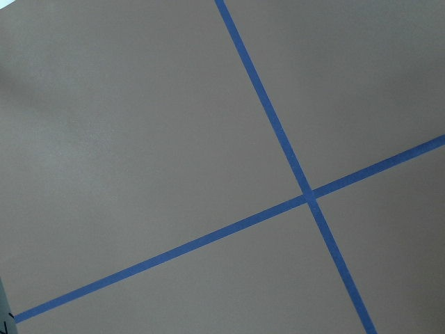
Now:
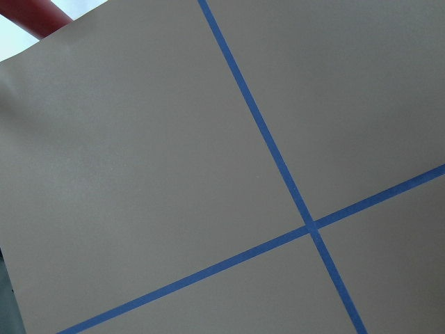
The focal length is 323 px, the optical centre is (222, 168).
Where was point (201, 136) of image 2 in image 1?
[194, 99]
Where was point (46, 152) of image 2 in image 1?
[29, 115]
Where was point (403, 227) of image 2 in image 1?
[406, 197]
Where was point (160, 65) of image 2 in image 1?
[152, 23]
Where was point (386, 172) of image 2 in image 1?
[390, 139]
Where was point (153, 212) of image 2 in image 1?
[142, 180]
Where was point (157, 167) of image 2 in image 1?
[147, 132]
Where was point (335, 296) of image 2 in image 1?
[332, 268]
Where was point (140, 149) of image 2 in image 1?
[128, 113]
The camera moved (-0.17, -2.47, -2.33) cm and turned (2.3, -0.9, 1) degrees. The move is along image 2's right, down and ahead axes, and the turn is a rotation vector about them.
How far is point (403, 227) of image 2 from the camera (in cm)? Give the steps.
Match in image 1: (406, 197)
Lens distortion: small
Without the rotation = (406, 197) rotated by (-2.3, 0.9, -1) degrees = (414, 207)
Parallax in y = 207 − 227 = -20 px
Pixels from centre = 207 − 168 = 39 px
Depth = (focal length × move down − pixels from centre × move ahead) ÷ parallax = (323 × (-2.47) − 39 × (-2.33)) ÷ (-20) = (-797.81 − (-90.87)) ÷ (-20) = -706.94 ÷ (-20) = 35.3 cm
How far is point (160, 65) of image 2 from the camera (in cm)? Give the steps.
Match in image 1: (152, 23)
Lens distortion: small
Without the rotation = (152, 23) rotated by (-2.3, 0.9, -1) degrees = (156, 40)
Parallax in y = 40 − 65 = -25 px
Pixels from centre = 40 − 168 = -128 px
Depth = (focal length × move down − pixels from centre × move ahead) ÷ parallax = (323 × (-2.47) − (-128) × (-2.33)) ÷ (-25) = (-797.81 − 298.24) ÷ (-25) = -1096.05 ÷ (-25) = 43.8 cm
